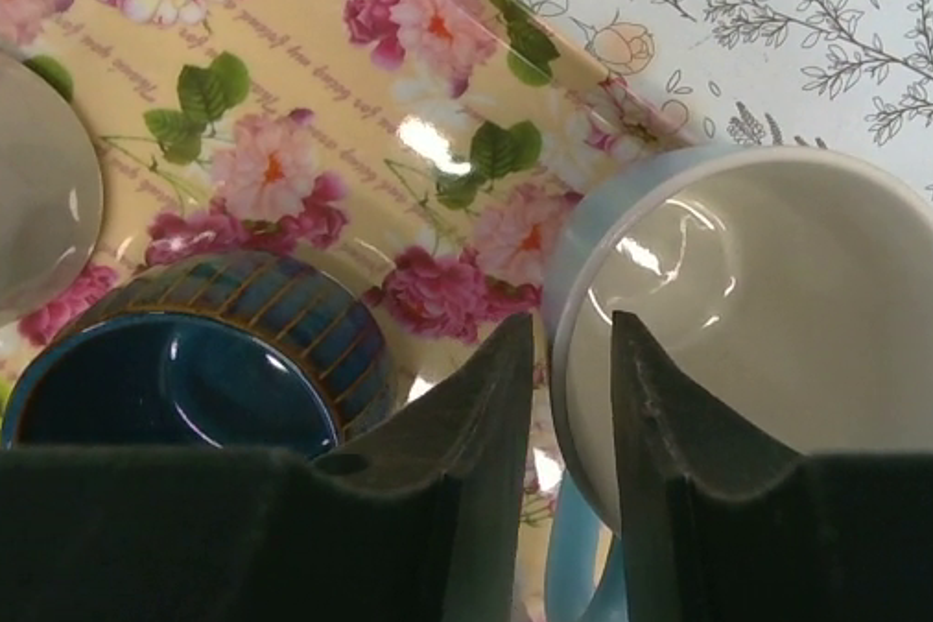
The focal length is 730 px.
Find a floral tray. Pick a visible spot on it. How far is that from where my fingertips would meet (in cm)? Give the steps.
Where the fingertips would meet: pixel (571, 326), depth ~ 14.9 cm
Floral tray: pixel (295, 78), depth ~ 21.6 cm
Ahead = object depth - fingertip depth = 21.6 - 14.9 = 6.7 cm
Right of the fingertips ~ -8.3 cm
Down from the fingertips ~ -6.5 cm
Distance = sqrt(ahead**2 + right**2 + down**2) = sqrt(6.7**2 + (-8.3)**2 + (-6.5)**2) = 12.5 cm
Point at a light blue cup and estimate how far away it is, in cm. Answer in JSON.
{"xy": [795, 279], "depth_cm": 18.4}
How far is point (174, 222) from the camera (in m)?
0.219
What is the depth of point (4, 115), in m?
0.178
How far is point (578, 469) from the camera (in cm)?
13.1
